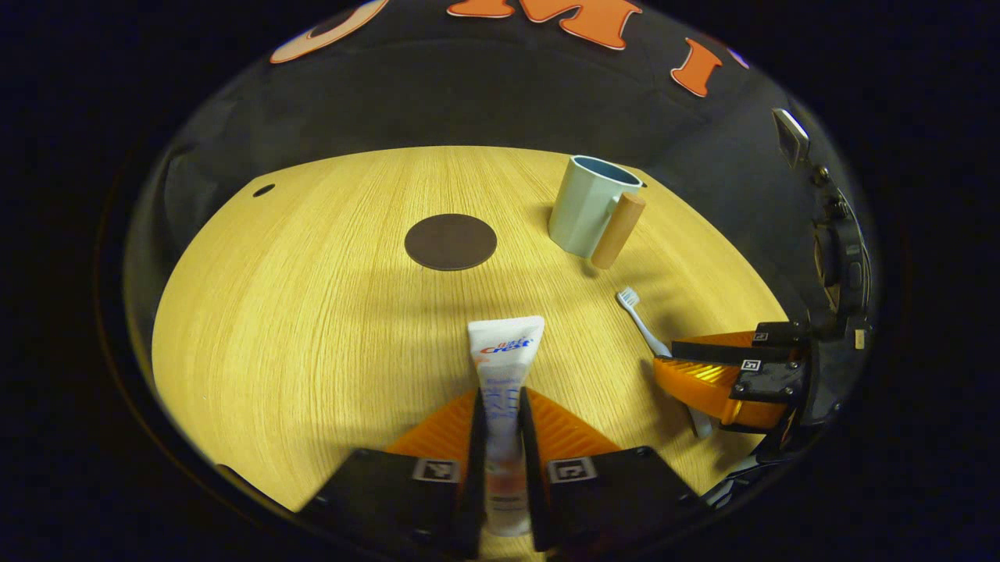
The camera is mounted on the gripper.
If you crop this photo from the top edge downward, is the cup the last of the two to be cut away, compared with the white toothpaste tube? No
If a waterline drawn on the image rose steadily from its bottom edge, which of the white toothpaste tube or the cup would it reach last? The cup
